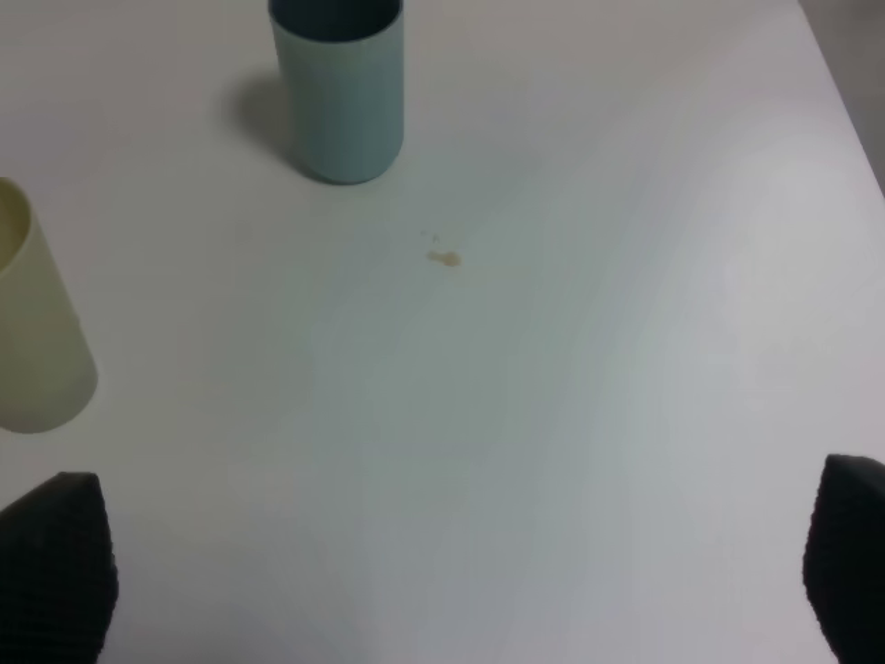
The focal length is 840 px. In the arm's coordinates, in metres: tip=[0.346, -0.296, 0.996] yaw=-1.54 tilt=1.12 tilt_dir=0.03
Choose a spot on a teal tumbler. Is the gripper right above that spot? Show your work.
Teal tumbler: at (335, 90)
Going straight down, the gripper lands: below the image
Error right in the image ≈ -0.048 m
Error up in the image ≈ 0.323 m
Image right, in the arm's axes = (cos(yaw), sin(yaw)) = (cos(-1.54), sin(-1.54)) = (0.031, -1.000)
Image up, in the arm's axes = (-sin(yaw), cos(yaw)) = (1.000, 0.031)
Move = error right × image right + error up × image up = -0.048 × (0.031, -1.000) + 0.323 × (1.000, 0.031) = (0.322, 0.058) m
New position = tip + move = (0.346, -0.296) + (0.322, 0.058) = (0.668, -0.238) m
Length of the move = √(0.322² + 0.058²) = 0.327 m
Lined up (within 0.02 m)? 0.327 ≥ 0.02, so no
